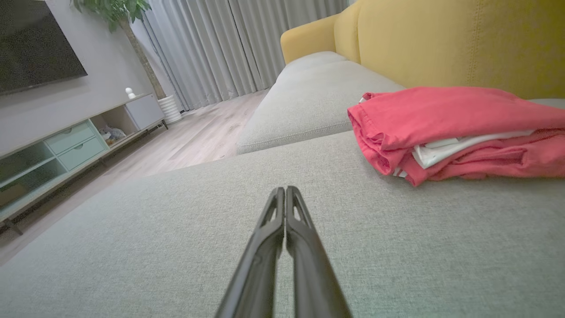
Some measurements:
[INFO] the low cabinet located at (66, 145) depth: 172.4 centimetres
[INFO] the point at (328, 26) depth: 230.3 centimetres
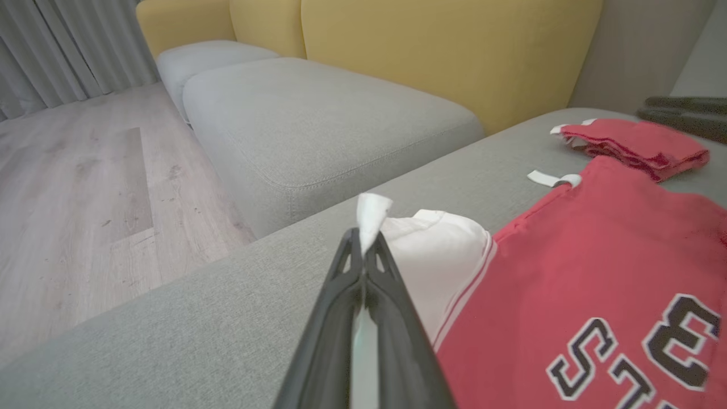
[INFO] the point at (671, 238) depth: 25.3 centimetres
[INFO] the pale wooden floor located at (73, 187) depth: 116.6 centimetres
